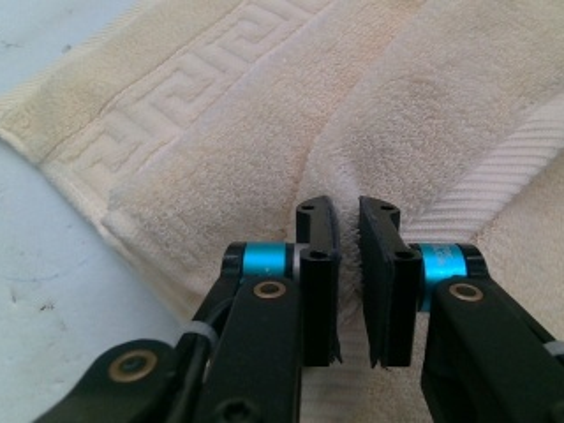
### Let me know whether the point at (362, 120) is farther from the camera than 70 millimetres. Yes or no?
Yes

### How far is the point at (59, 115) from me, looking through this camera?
Approximately 19.3 centimetres.

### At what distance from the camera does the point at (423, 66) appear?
Its depth is about 16.7 centimetres.

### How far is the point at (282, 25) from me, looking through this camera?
20.8 centimetres.

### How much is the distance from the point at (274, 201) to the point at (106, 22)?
Just about 16.3 centimetres.

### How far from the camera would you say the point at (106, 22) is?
22.4 centimetres or so.

